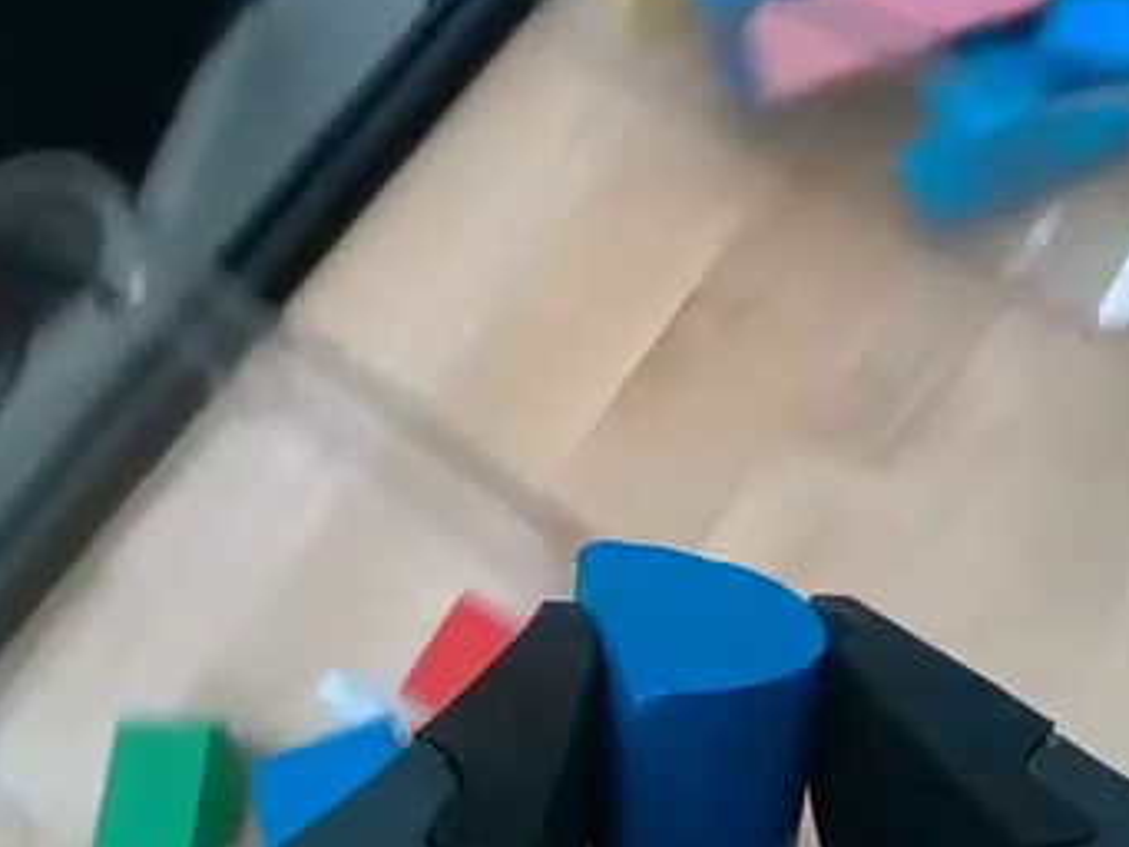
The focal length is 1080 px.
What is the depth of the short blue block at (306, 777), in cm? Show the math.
Physical span ≈ 3.9 cm
Opposite edges: (255, 815), (384, 722)
Span in pixels = √((384 - 255)² + (815 - 722)²) = 159 px
Distance from the camera = focal length × physical span / span in pixels = 1080 × 3.9 / 159 = 26.5 cm
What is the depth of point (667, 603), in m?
0.100
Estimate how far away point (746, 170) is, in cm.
33.2
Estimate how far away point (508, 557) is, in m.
0.305
